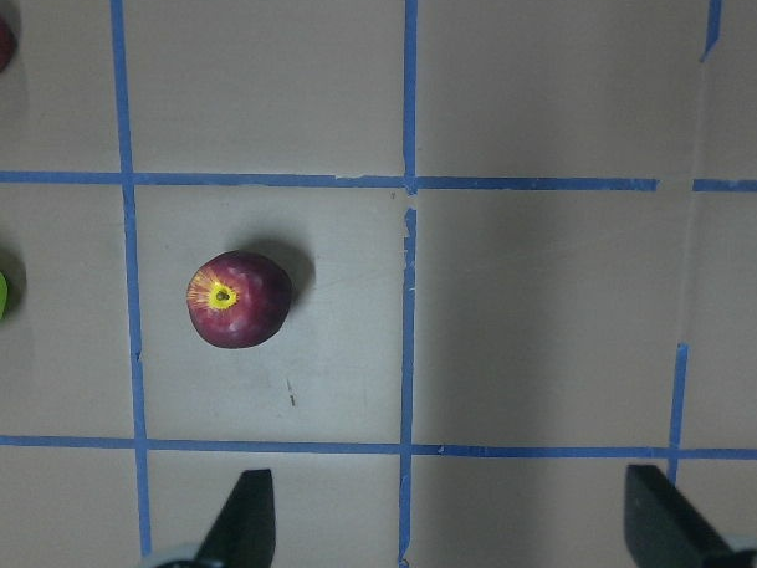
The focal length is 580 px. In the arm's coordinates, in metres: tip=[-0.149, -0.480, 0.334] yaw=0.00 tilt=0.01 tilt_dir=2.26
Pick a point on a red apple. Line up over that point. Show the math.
Red apple: pixel (239, 293)
Spot straight below the gripper: (420, 296)
Gap right in the image: about -0.135 m
Gap up in the image: about 0.016 m
Image right, in the arm's axes = (cos(yaw), sin(yaw)) = (cos(0.00), sin(0.00)) = (1.000, 0.000)
Image up, in the arm's axes = (-sin(yaw), cos(yaw)) = (0.000, 1.000)
Move = gap right * image right + gap up * image up = -0.135 * (1.000, 0.000) + 0.016 * (0.000, 1.000) = (-0.135, 0.016) m
New position = tip + move = (-0.149, -0.480) + (-0.135, 0.016) = (-0.284, -0.464) m
Length of the move = sqrt((-0.135)^2 + 0.016^2) = 0.136 m
Already lined up (within 0.02 m)? 0.136 >= 0.02, so no
